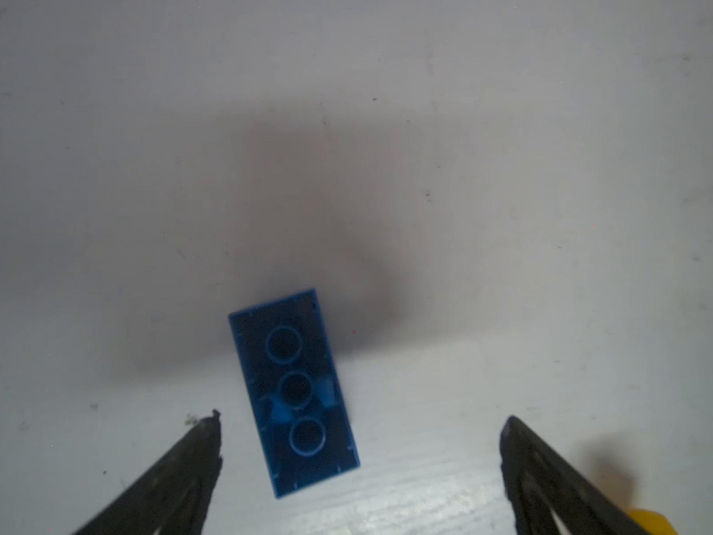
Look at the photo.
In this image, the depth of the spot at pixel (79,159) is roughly 4.8 in.
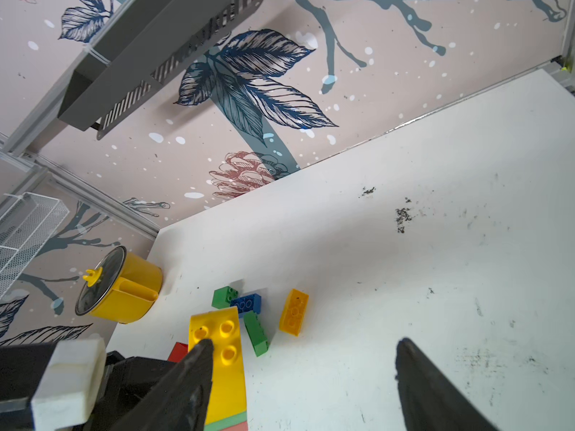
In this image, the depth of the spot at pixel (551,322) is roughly 9.6 in.
